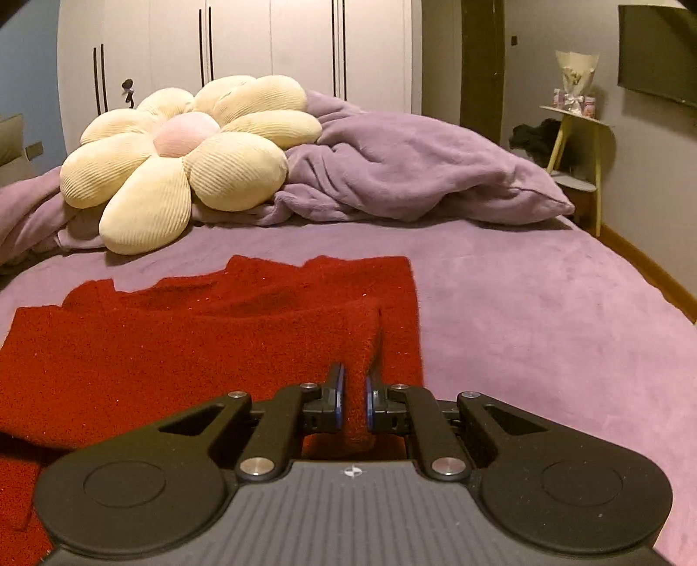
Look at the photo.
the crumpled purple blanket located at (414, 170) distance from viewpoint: 15.8 inches
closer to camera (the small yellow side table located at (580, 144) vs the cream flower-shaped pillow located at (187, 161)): the cream flower-shaped pillow
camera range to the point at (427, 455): 2.4 inches
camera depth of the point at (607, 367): 7.7 inches
